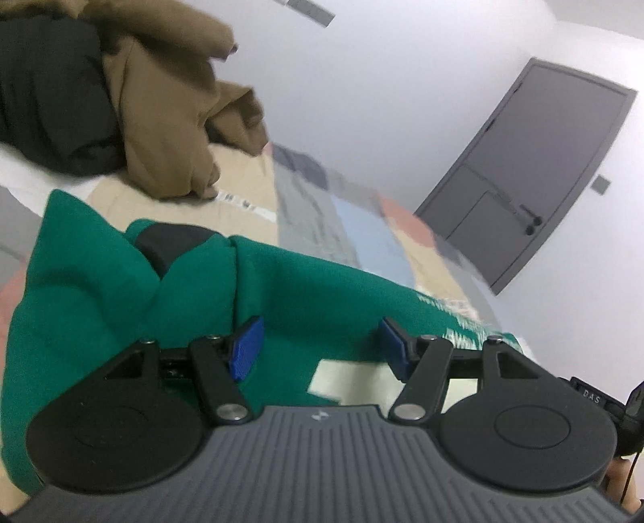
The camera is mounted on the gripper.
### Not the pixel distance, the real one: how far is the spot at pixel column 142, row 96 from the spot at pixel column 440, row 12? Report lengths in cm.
188.9 centimetres

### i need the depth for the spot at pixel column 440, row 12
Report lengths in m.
1.289 metres

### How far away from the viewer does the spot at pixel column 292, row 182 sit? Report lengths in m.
0.619 metres

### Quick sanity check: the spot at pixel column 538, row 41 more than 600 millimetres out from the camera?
yes

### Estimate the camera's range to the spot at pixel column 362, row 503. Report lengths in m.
0.037 metres

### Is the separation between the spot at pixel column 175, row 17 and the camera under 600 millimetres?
yes

